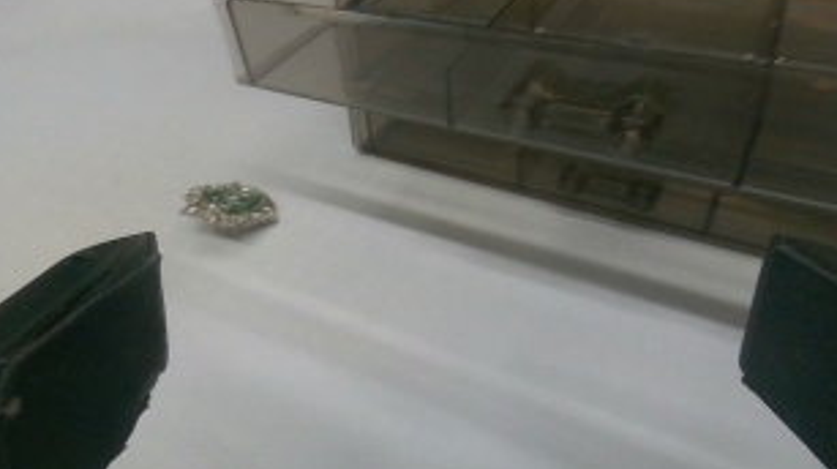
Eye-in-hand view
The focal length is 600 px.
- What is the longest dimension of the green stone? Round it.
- Around 0.04m, longest side.
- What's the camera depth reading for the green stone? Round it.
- It's roughly 0.25m from the lens.
